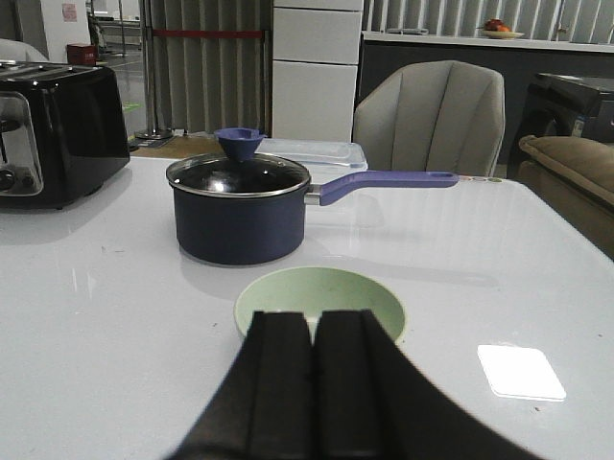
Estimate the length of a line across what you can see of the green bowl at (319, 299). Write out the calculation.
True size ≈ 13.5 cm
Edges: (237, 299), (403, 306)
Size in the image = √((403 - 237)² + (306 - 299)²) = 166 px
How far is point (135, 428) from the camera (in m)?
0.33
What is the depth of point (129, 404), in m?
0.35
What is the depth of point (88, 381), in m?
0.37
